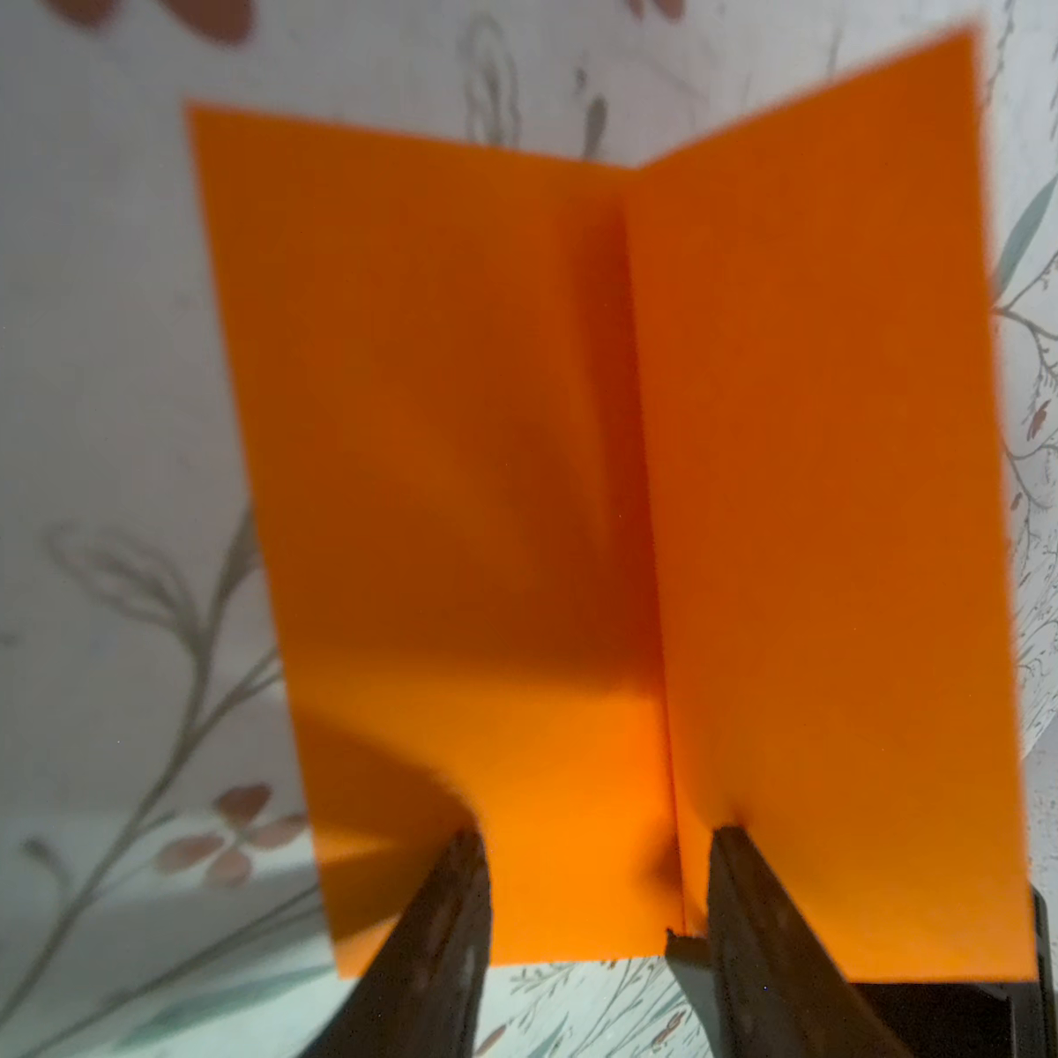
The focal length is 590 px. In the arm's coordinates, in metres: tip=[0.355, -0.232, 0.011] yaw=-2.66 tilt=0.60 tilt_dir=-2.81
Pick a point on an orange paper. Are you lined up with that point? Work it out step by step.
Orange paper: at (468, 302)
Going straight down, the gripper lands at: (564, 814)
Gap right in the picture ≈ -0.007 m
Gap up in the picture ≈ 0.080 m
Picture right, in the arm's axes = (cos(yaw), sin(yaw)) = (cos(-2.66), sin(-2.66)) = (-0.886, -0.463)
Picture up, in the arm's axes = (-sin(yaw), cos(yaw)) = (0.463, -0.886)
Move = gap right × picture right + gap up × picture up = -0.007 × (-0.886, -0.463) + 0.080 × (0.463, -0.886) = (0.043, -0.068) m
Target = tip + move = (0.355, -0.232) + (0.043, -0.068) = (0.398, -0.300) m
Length of the move = √(0.043² + (-0.068)²) = 0.080 m
Lined up (within 0.02 m)? 0.080 ≥ 0.02, so no
